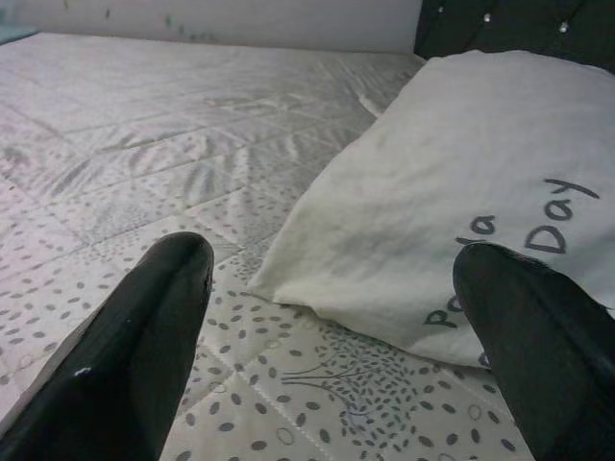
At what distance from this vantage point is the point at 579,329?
0.064m

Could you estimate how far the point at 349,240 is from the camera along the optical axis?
0.300 metres

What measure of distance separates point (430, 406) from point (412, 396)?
1.3 centimetres

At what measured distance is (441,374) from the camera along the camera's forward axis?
0.282 meters

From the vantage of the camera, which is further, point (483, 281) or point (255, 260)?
point (255, 260)

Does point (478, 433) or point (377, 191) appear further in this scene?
point (377, 191)

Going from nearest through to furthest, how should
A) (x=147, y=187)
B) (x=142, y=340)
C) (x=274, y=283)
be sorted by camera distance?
(x=142, y=340) → (x=274, y=283) → (x=147, y=187)

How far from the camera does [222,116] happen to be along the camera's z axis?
702 millimetres

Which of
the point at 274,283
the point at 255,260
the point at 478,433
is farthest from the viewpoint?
the point at 255,260

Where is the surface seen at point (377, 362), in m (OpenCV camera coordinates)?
(0.048, 0.096, 0.285)

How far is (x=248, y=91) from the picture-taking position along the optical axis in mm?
851

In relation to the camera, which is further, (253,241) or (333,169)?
(253,241)

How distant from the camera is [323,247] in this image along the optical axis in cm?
31.0

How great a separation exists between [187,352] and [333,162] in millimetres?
272

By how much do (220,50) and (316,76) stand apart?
1.249ft

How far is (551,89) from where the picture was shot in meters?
0.382

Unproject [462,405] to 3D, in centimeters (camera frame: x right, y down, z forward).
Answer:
(10.2, 11.8, 26.2)

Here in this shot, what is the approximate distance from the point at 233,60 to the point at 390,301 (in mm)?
1013

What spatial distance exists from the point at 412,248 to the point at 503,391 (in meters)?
0.202

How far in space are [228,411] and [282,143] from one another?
455mm

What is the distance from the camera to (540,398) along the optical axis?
7.0cm

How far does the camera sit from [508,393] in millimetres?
79

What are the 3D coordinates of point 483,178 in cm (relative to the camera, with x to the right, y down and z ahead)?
(12.5, -3.8, 28.3)
